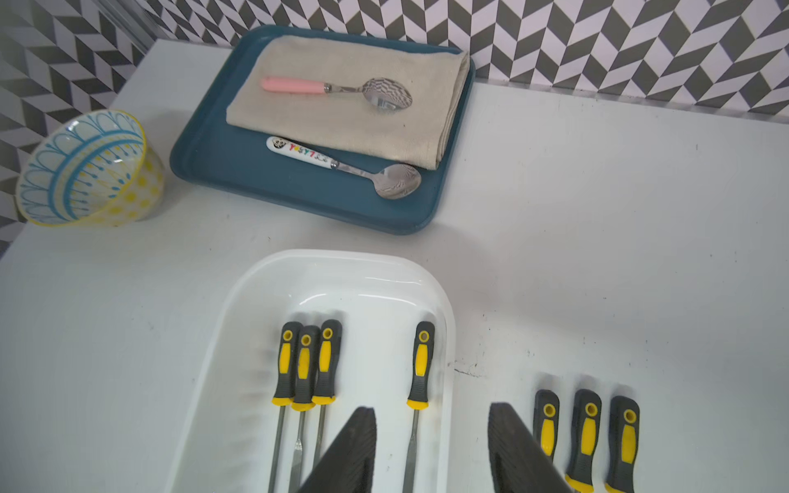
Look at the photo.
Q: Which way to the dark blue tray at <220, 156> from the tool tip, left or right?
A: Pretty sure it's left.
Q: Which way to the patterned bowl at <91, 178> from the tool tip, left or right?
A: Pretty sure it's left.
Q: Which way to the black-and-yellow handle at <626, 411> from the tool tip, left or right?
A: Pretty sure it's right.
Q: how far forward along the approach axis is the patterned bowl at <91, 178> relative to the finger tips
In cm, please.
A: Close to 24.9 centimeters.
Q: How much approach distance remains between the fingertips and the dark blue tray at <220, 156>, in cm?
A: Close to 27.5 centimeters.
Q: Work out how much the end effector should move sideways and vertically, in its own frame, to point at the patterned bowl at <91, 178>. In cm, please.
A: To line the gripper up with the patterned bowl at <91, 178> in its own frame, it should move 36.5 centimeters to the left and 2.2 centimeters up.
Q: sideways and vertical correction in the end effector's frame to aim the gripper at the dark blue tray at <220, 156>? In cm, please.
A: The sideways and vertical offset from the gripper's axis to the dark blue tray at <220, 156> is 23.1 centimeters to the left and 4.1 centimeters up.
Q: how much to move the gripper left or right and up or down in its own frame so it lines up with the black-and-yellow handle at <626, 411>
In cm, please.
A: You'd move 15.6 centimeters to the right and 10.2 centimeters down.
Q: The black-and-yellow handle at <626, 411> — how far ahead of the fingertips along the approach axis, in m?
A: 0.076 meters along the approach axis.
